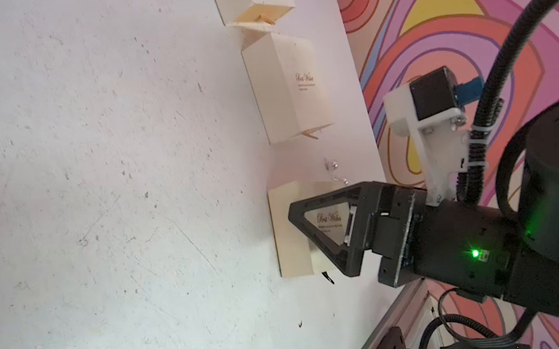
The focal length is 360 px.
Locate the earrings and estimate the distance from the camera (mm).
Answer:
(331, 165), 476 mm

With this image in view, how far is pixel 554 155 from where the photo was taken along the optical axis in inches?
8.28

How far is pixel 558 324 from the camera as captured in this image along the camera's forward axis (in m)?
0.61

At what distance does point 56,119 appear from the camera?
0.19 meters

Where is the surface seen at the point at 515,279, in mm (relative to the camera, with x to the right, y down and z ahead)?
(146, 65, 255)

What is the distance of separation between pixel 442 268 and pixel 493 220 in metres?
0.04

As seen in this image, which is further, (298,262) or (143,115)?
(298,262)

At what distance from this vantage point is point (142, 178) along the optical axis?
22.6 cm

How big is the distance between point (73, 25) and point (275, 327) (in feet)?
0.84

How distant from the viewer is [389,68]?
0.71m

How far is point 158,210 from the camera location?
0.23 metres

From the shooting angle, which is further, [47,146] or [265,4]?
[265,4]

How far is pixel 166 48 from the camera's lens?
0.28 metres

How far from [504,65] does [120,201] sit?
21.6 cm

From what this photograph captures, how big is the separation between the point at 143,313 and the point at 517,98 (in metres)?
0.62

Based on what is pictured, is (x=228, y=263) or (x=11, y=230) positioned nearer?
(x=11, y=230)

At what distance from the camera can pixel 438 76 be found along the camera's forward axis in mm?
299

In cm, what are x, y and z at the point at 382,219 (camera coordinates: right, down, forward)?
(7.0, 3.2, 27.5)
